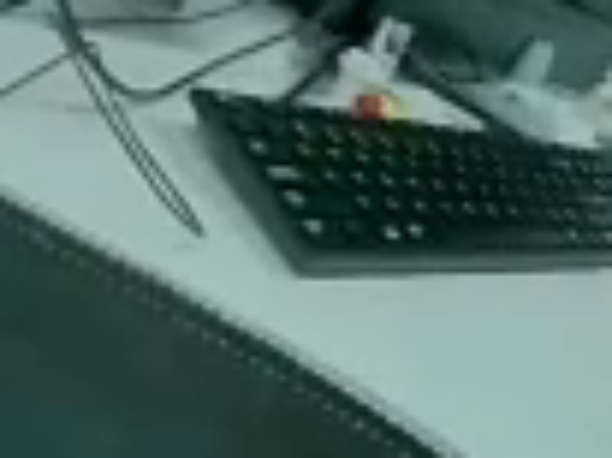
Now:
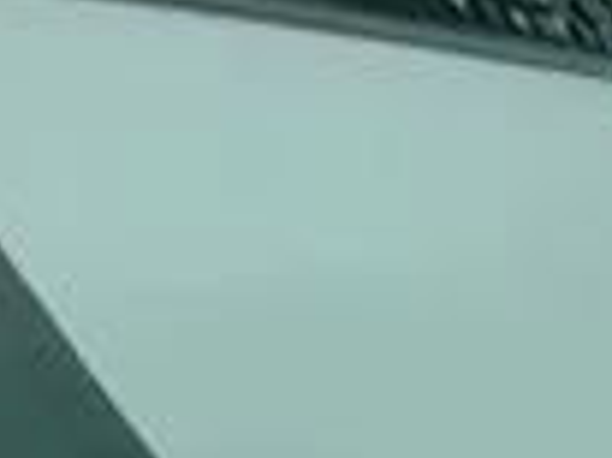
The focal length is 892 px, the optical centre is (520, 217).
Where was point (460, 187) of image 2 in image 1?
[610, 355]
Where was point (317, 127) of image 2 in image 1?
[525, 333]
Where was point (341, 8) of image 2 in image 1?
[512, 258]
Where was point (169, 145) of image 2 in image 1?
[462, 355]
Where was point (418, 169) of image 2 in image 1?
[584, 348]
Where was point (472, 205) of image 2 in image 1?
out of view
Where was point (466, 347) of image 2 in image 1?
out of view
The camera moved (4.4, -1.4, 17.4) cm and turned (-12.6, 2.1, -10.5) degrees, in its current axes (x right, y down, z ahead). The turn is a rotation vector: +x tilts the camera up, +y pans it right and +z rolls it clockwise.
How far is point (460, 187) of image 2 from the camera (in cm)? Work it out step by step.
Match in image 1: (610, 355)
Lens distortion: small
Corrected for the turn = (610, 355) rotated by (12.6, -2.1, 10.5) degrees = (568, 170)
Disparity in x = 568 - 460 = 108 px
Pixels from centre = 568 - 520 = 48 px
Depth = (focal length * move right - pixels from centre * move ahead) / disparity = (892 * 4.4 - 48 * 17.4) / 108 = (3924.8 - 835.2) / 108 = 3089.6 / 108 = 28.6 cm
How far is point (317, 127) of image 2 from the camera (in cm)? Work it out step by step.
Match in image 1: (525, 333)
Lens distortion: small
Corrected for the turn = (525, 333) rotated by (12.6, -2.1, 10.5) degrees = (489, 133)
Disparity in x = 489 - 317 = 172 px
Pixels from centre = 489 - 520 = -31 px
Depth = (focal length * move right - pixels from centre * move ahead) / disparity = (892 * 4.4 - (-31) * 17.4) / 172 = (3924.8 - (-539.4)) / 172 = 4464.2 / 172 = 26.0 cm
